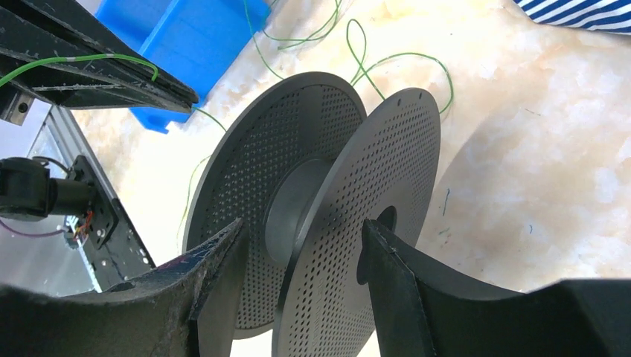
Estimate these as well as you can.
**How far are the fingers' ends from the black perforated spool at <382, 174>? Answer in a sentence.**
The gap is 4.6 centimeters.

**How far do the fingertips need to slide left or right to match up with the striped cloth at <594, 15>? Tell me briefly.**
Roughly 20.5 centimeters right.

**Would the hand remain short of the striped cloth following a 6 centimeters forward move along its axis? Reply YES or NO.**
YES.

